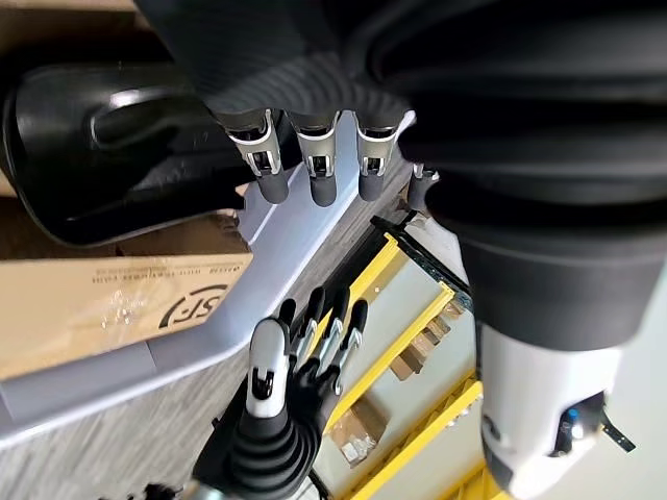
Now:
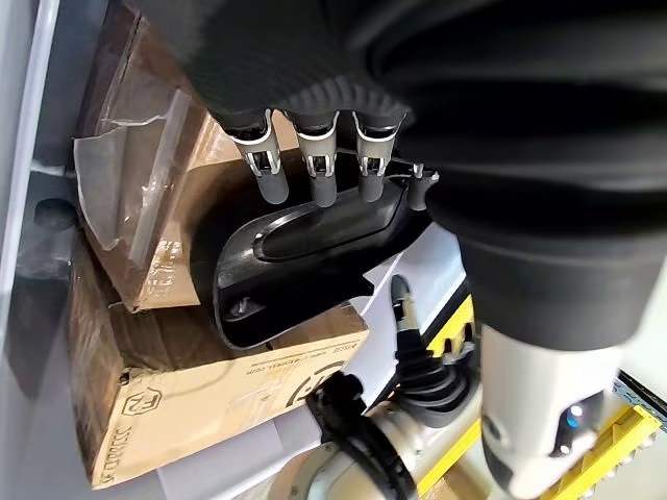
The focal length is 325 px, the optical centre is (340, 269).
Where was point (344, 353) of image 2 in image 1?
[225, 276]
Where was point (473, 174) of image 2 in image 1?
on the gripper
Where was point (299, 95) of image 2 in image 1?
on the gripper
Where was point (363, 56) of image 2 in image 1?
on the gripper
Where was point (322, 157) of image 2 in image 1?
on the gripper
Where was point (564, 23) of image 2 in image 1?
on the gripper
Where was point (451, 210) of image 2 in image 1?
on the gripper
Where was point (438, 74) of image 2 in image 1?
on the gripper
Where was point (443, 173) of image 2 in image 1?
on the gripper
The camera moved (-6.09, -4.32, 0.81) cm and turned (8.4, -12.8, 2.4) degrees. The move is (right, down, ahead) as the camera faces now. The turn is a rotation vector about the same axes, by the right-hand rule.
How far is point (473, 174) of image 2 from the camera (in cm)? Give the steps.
In image 1: it moves with the camera, so can't triangulate
Depth ≈ 6.0 cm
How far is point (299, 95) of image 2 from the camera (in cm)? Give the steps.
In image 1: it moves with the camera, so can't triangulate
Depth ≈ 7.6 cm
